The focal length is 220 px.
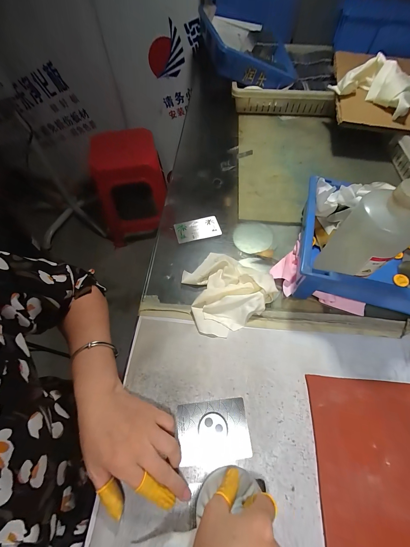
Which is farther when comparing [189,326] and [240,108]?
[240,108]

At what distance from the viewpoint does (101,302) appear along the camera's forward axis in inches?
13.77

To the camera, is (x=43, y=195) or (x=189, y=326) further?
(x=43, y=195)

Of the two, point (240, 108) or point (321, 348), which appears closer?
point (321, 348)

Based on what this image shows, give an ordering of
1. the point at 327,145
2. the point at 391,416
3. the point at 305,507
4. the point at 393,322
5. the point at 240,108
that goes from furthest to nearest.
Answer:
the point at 240,108 → the point at 327,145 → the point at 393,322 → the point at 391,416 → the point at 305,507

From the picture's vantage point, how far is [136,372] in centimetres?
30.9

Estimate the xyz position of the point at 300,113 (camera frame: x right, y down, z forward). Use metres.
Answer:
(0.298, -0.498, 0.691)

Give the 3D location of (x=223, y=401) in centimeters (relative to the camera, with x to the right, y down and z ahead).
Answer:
(2.4, 17.0, 29.4)

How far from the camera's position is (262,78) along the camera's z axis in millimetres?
658

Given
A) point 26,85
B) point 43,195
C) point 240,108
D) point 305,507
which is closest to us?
point 305,507

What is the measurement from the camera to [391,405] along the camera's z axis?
0.955ft

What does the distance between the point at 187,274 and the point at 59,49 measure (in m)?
1.413

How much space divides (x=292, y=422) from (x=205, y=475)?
0.401 ft

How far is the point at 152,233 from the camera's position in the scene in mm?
1371

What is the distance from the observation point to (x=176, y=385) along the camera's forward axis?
30.2cm

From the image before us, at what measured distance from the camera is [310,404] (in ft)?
0.957

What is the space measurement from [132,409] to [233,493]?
0.134m

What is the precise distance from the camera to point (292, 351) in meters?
0.330

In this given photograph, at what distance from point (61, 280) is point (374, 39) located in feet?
3.634

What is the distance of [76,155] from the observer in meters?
1.478

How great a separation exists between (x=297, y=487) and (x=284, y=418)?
0.215ft

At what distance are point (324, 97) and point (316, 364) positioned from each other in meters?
0.742

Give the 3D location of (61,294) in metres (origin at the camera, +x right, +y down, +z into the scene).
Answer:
(-0.188, 0.027, 0.289)
